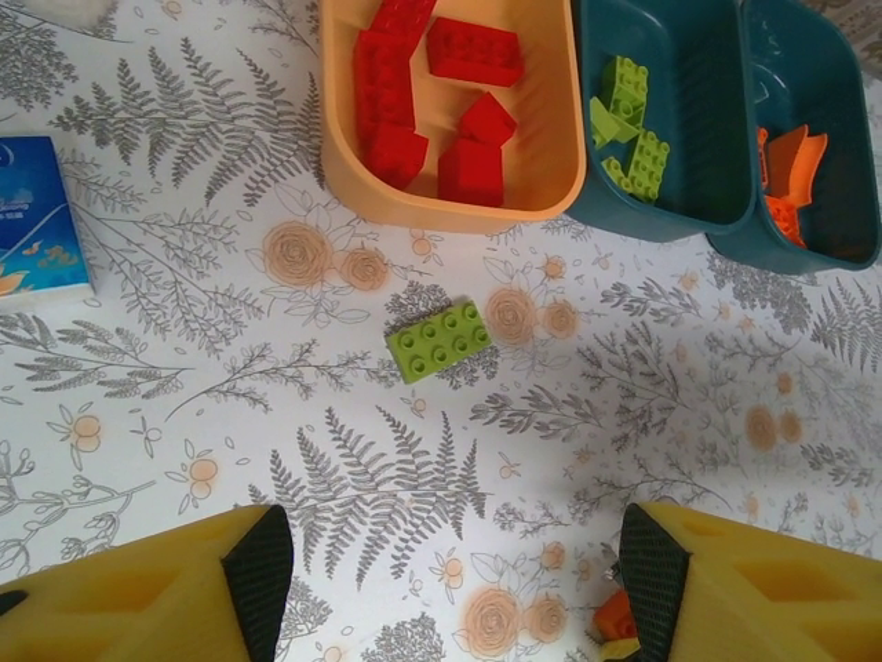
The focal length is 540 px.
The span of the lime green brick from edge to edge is three centimetres.
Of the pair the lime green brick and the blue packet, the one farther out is the lime green brick.
